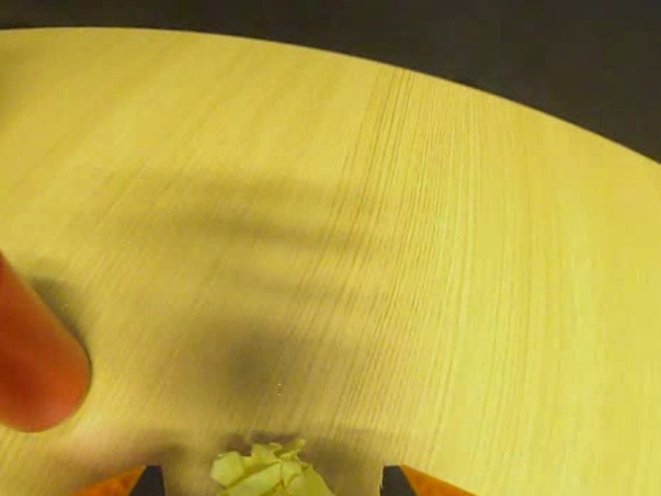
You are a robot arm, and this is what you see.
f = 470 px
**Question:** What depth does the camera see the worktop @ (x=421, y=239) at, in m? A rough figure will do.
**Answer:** around 0.26 m

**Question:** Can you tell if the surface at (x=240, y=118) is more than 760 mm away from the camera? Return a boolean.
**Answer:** false

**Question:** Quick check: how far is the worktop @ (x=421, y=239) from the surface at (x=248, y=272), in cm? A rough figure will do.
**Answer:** around 10 cm

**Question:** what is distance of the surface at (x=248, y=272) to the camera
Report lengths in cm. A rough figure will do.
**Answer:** around 23 cm

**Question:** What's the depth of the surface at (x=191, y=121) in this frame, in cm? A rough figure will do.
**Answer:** around 30 cm

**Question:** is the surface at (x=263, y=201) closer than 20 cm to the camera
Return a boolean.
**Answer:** false

